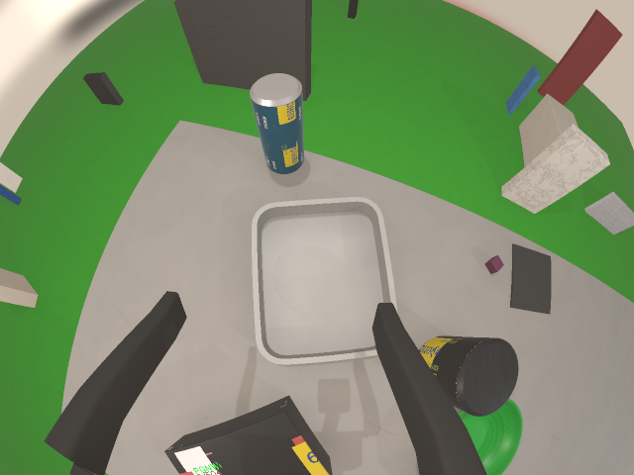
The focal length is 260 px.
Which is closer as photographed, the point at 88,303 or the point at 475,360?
the point at 475,360

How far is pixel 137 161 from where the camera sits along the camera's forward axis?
140.1cm

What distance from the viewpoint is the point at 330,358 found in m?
0.249

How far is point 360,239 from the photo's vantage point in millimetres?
319

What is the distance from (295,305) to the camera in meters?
0.293

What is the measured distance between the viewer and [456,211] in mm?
339

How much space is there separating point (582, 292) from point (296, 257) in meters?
0.524

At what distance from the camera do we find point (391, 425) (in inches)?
9.88

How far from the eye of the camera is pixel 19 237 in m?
1.203

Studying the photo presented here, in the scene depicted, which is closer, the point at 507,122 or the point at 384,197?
the point at 384,197

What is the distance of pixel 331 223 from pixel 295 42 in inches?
51.47

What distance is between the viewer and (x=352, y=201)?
303 mm

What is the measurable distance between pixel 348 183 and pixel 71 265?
1842 millimetres

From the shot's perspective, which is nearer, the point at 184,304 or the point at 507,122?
the point at 184,304

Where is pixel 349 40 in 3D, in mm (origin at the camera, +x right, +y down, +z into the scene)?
(281, -1725, 1835)

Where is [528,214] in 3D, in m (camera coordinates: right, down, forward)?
(1.413, -0.156, 1.357)

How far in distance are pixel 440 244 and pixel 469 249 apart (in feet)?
0.154
